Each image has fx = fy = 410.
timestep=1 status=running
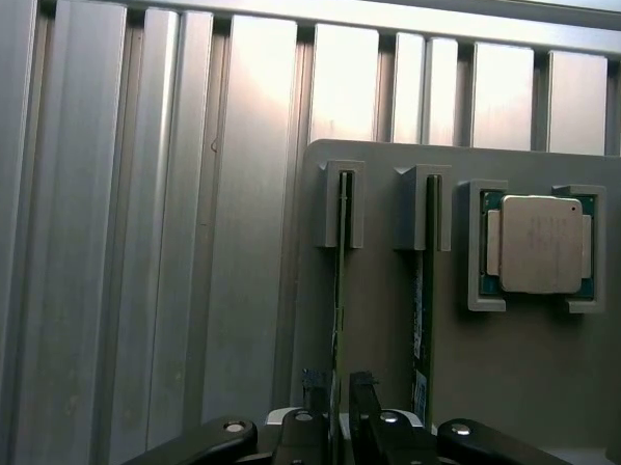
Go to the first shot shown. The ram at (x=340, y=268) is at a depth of 16.2cm.
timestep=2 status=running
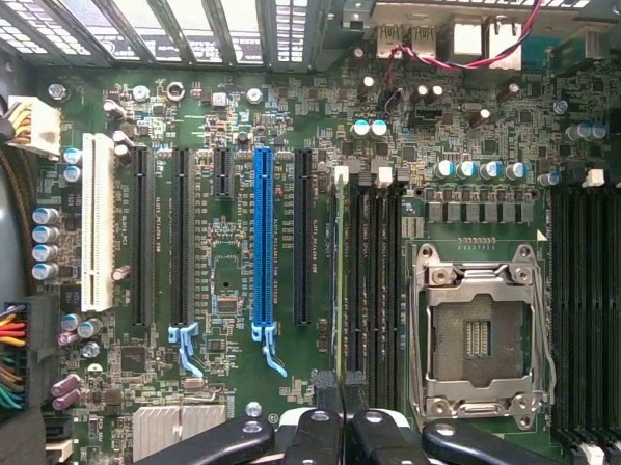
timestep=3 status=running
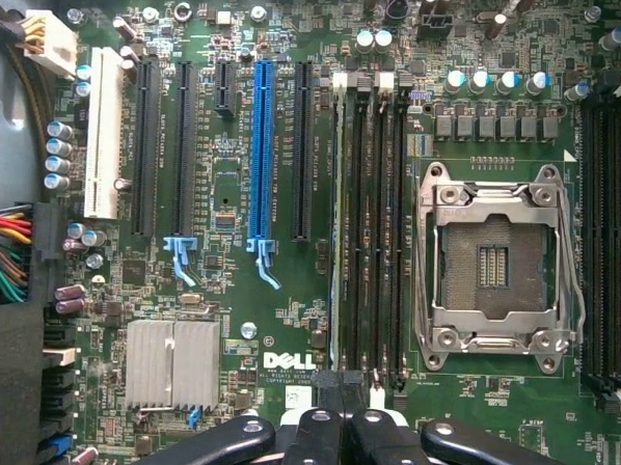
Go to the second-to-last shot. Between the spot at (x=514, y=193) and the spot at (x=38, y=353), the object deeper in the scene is the spot at (x=514, y=193).
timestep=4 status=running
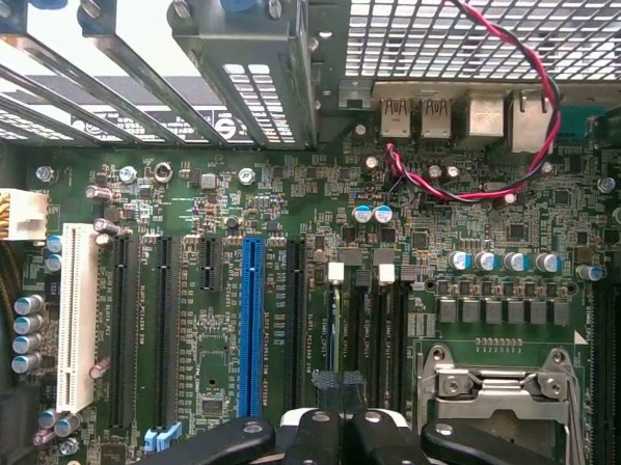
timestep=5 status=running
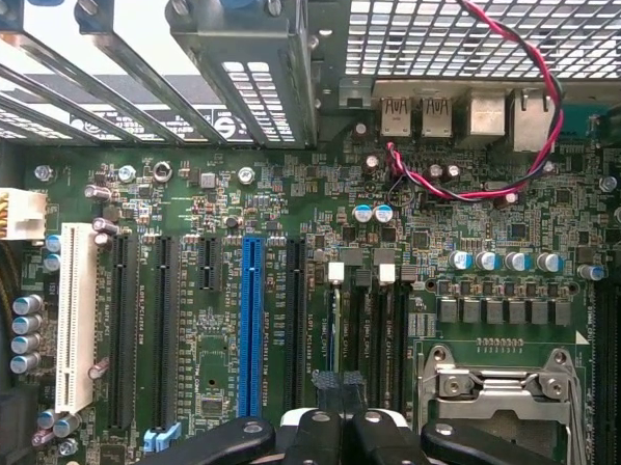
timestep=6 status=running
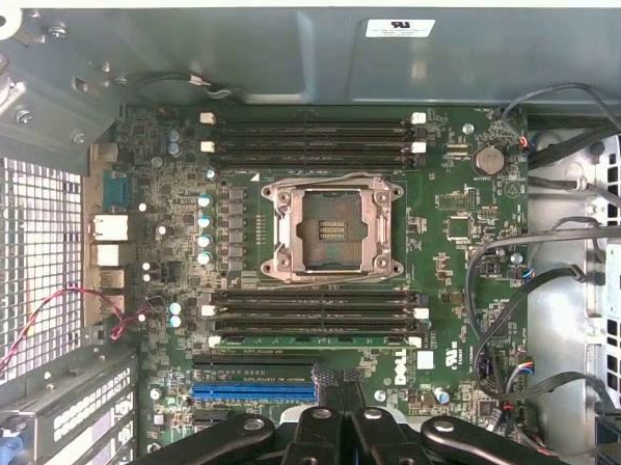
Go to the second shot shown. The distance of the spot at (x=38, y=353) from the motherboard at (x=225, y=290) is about 8.9cm.
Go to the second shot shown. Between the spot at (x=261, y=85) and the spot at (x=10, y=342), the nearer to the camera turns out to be the spot at (x=10, y=342).
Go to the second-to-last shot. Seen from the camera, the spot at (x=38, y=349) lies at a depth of 20.0cm.
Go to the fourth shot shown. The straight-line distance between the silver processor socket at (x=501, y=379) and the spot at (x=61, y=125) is 22.3cm.
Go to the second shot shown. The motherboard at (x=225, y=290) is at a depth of 21.6cm.
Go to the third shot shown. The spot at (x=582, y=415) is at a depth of 19.8cm.
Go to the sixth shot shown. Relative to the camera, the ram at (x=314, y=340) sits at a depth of 28.7cm.
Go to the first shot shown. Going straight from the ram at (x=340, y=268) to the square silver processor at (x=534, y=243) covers 8.8cm.
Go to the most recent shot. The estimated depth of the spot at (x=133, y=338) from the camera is 30.6cm.
